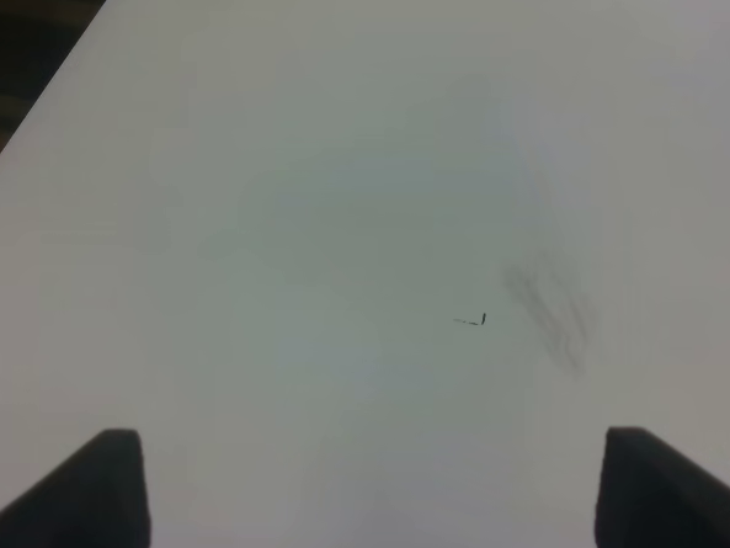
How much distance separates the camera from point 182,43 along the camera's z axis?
0.53 meters

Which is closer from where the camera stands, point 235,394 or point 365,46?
point 235,394

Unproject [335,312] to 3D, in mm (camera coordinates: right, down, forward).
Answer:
(-17, 21, 420)

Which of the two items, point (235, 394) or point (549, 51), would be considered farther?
point (549, 51)

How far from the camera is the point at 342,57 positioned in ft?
1.73

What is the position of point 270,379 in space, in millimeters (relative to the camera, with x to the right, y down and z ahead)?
(-50, 56, 396)

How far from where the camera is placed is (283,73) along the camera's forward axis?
0.52 metres

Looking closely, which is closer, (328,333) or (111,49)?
(328,333)

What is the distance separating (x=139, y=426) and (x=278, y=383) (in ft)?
0.24

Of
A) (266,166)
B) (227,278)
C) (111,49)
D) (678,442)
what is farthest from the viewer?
(111,49)

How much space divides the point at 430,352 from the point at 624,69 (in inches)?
10.18

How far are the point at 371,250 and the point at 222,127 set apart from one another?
137mm

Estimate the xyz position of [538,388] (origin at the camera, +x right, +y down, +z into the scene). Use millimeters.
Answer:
(92, 60, 399)

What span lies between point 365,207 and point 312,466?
16.3cm

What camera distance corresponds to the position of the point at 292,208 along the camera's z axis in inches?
18.03

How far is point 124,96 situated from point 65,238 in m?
0.12

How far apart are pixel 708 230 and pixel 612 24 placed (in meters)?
0.18

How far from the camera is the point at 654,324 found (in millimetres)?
422

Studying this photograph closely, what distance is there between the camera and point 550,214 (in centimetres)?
45.8

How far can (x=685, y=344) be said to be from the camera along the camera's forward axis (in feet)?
1.37

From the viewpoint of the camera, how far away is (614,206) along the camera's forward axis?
18.25 inches

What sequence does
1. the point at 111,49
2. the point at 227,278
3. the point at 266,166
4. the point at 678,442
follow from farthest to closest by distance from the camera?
the point at 111,49
the point at 266,166
the point at 227,278
the point at 678,442

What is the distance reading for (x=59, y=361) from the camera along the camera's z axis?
0.40m
